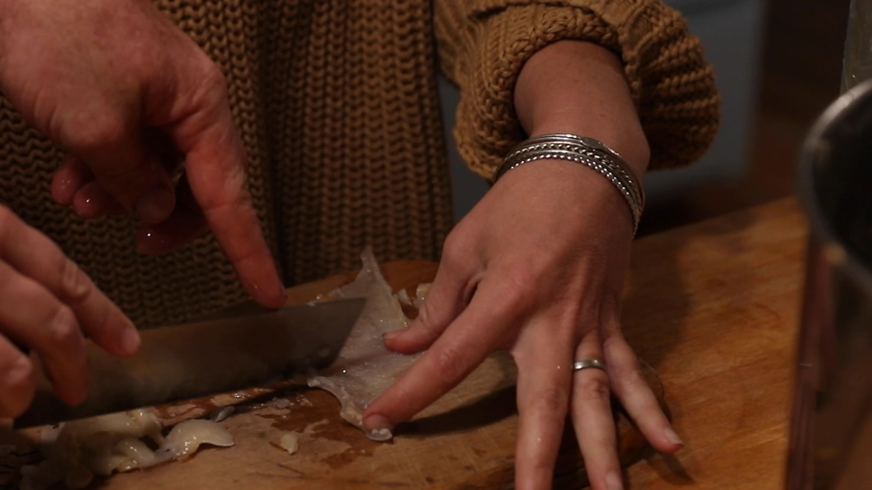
the silver bracelet near (583, 156) ↔ the piece of fat near (365, 347) distance	13.8 cm.
distance from camera to the piece of fat near (365, 347)	80.9 cm.
point (474, 464) camera depth	72.1 cm.
point (606, 456) → point (474, 464) length	5.6 cm.
point (78, 8) depth estimate	73.9 cm.
true distance point (78, 8) to point (615, 367)	28.9 cm.
